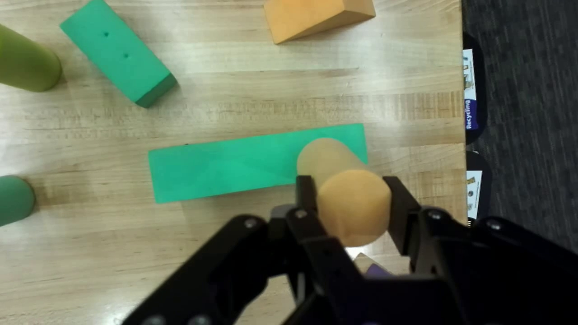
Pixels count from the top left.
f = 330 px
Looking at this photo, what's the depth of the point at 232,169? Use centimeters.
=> ~22.6 cm.
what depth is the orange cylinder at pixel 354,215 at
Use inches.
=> ~5.8 in.
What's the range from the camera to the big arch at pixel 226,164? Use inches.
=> ~8.8 in.
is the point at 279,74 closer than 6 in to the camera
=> No.
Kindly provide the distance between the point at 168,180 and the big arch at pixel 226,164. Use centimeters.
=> ~3.9 cm.
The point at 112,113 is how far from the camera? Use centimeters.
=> ~28.2 cm.
